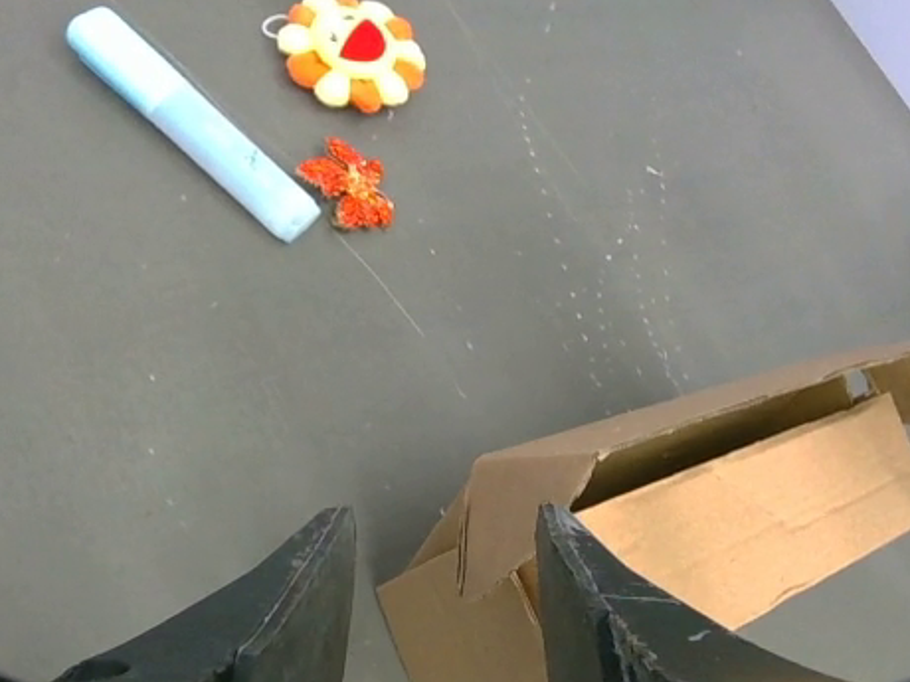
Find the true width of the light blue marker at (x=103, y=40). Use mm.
Roughly 21 millimeters.
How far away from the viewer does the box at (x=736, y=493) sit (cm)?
Roughly 23.6 centimeters.
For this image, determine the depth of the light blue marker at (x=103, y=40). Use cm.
Roughly 29.8 centimeters.
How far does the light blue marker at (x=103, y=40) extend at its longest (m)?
Roughly 0.119 meters.
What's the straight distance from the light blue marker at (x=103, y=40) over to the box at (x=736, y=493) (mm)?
Roughly 287 millimeters.
